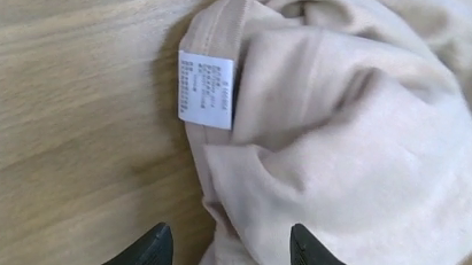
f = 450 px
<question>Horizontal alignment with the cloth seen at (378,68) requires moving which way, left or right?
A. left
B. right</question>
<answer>B</answer>
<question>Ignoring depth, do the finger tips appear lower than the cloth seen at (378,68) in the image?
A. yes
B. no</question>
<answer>A</answer>
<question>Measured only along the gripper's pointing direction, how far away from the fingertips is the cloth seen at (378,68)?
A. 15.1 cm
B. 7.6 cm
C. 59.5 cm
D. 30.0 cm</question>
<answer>B</answer>
